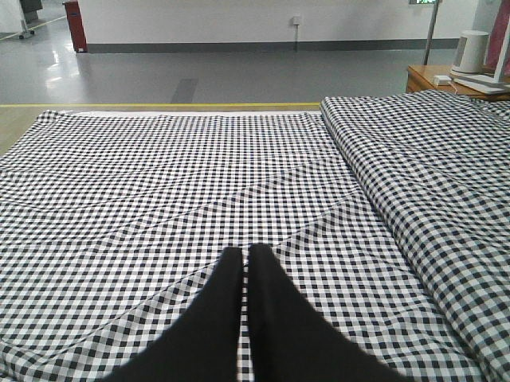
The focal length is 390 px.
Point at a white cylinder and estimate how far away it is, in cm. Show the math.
Pixel: (472, 48)
Opposite edges: (466, 72), (475, 30)
Size in the image = √((475 − 466)² + (72 − 30)²) = 43 px
Actual size ≈ 18.5 cm
Distance = focal length × actual size ÷ size in the image = 390 × 18.5 ÷ 43 = 167.8 cm
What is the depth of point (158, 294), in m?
0.676
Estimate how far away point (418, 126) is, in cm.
113.0
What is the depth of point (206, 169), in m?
1.089
